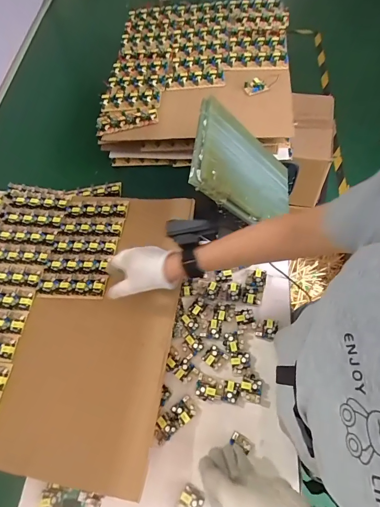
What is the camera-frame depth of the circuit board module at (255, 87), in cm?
70.6
